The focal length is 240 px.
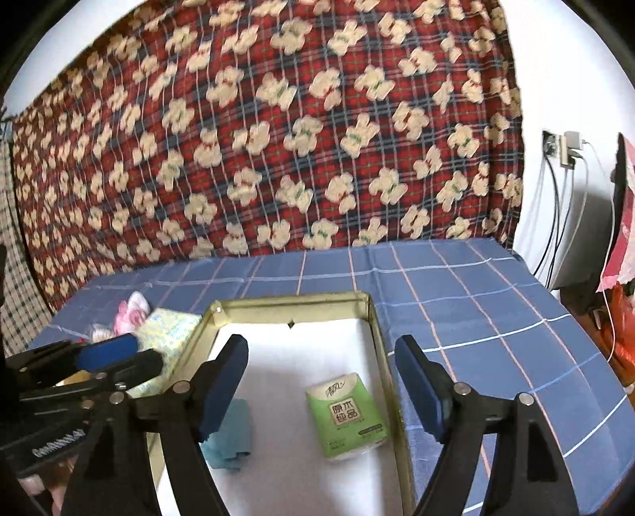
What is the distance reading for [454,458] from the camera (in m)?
0.04

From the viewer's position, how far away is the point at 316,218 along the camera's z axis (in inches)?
19.10

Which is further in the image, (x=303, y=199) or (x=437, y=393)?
(x=303, y=199)

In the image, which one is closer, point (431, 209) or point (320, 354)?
point (320, 354)

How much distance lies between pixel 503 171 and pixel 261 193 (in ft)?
1.68

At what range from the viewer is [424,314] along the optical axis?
303mm

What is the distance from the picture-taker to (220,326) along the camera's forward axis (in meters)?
0.28

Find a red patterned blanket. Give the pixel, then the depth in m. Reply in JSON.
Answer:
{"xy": [278, 139], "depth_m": 0.391}

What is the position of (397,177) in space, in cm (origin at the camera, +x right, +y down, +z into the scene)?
(15.0, -18.6, 43.2)

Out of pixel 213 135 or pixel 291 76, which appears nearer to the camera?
pixel 291 76

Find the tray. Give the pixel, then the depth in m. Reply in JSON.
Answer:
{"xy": [294, 300], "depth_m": 0.285}

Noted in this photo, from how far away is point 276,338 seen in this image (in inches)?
11.10

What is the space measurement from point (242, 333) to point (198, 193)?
31.3 cm

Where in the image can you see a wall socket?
(552, 147)

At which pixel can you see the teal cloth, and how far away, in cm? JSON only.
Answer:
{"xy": [234, 437], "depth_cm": 15.7}

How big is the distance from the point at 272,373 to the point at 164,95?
53.1 centimetres

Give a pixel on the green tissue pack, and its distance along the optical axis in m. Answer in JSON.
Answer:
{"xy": [345, 417], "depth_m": 0.162}

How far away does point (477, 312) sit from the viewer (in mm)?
284

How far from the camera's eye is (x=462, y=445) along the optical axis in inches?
1.80

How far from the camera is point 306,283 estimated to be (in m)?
0.41

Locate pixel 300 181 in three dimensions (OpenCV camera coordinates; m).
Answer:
(-0.039, -0.175, 0.443)

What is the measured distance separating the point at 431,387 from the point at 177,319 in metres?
0.28
